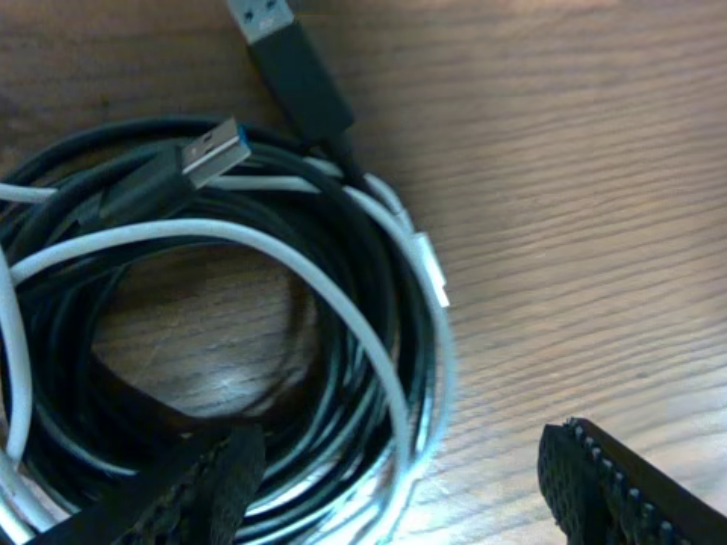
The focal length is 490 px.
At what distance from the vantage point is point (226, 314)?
13.6 cm

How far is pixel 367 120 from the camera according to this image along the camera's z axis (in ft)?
0.464

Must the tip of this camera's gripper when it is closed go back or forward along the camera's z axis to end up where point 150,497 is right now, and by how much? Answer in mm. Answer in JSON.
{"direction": "back", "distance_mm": 29}

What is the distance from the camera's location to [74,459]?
0.357 feet

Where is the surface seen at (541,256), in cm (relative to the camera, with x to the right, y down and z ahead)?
(5.9, -0.5, 15.9)

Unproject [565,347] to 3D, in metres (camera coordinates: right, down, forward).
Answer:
(0.069, 0.026, 0.164)

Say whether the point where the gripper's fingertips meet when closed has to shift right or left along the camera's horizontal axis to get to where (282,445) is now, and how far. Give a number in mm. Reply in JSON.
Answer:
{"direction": "left", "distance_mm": 28}

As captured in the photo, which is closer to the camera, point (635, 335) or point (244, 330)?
point (244, 330)

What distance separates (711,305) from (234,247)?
17.5cm

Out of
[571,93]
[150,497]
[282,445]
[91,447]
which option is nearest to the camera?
[150,497]

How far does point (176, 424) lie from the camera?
13.5cm

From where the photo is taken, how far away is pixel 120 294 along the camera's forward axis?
0.424 feet

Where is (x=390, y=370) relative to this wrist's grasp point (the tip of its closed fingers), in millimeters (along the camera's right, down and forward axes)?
(0, -9, 28)

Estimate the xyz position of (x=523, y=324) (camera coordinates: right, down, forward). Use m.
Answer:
(0.053, 0.017, 0.159)

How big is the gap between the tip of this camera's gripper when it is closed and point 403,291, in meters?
0.046

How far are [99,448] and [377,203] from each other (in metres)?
0.084

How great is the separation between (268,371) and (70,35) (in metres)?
0.096

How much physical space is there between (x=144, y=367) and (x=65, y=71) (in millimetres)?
75

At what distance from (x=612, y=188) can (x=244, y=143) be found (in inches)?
5.09

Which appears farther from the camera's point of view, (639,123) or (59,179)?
(639,123)

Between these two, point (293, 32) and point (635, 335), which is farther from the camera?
point (635, 335)

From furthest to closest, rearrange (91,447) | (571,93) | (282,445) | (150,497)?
(571,93) > (282,445) > (91,447) > (150,497)

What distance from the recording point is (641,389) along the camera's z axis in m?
0.173

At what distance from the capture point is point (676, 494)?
0.202ft

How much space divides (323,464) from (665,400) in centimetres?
13.3

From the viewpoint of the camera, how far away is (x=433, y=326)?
13.5 cm

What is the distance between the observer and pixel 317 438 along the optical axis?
0.133 m
